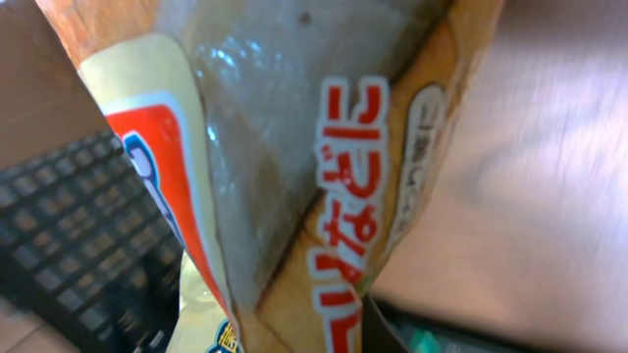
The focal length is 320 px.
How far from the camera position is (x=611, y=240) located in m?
0.173

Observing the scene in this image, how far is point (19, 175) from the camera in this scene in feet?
1.228

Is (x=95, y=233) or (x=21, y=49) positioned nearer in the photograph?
(x=95, y=233)

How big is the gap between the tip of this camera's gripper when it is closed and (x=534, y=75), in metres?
0.147

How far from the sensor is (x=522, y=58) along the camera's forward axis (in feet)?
0.494

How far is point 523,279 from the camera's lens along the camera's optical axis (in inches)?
8.94

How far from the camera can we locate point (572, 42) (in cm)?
13.6

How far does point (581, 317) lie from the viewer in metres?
0.214

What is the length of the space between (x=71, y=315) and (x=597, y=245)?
517mm

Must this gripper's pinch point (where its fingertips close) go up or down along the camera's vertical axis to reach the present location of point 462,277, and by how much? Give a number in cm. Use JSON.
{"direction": "down", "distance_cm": 5.1}

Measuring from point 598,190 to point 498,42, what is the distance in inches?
3.64

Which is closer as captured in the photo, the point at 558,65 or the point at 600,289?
the point at 558,65

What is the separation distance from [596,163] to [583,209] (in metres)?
0.031

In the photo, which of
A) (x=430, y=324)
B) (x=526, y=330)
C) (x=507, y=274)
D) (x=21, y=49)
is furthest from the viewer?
(x=21, y=49)

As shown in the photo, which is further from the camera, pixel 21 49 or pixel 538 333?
pixel 21 49

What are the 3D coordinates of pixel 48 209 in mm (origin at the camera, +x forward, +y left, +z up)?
(379, 316, -41)

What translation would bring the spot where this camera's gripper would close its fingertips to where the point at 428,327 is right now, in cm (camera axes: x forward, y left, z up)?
(24.7, -12.7, -12.9)

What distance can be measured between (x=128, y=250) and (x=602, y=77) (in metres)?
0.501

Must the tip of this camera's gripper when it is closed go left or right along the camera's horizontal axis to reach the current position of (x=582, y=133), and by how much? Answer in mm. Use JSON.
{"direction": "right", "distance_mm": 132}

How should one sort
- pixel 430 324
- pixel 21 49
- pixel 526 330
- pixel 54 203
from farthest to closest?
pixel 21 49, pixel 54 203, pixel 430 324, pixel 526 330

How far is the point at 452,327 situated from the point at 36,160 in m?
0.519

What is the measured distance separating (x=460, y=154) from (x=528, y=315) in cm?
14.8

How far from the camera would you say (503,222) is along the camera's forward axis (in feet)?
0.687

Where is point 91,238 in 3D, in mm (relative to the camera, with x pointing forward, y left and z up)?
(407, 283, -82)

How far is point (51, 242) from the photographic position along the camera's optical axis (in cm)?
37.9

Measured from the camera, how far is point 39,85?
26.85 inches

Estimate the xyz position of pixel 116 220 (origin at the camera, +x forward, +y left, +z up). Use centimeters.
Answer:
(42.8, 26.4, -6.1)
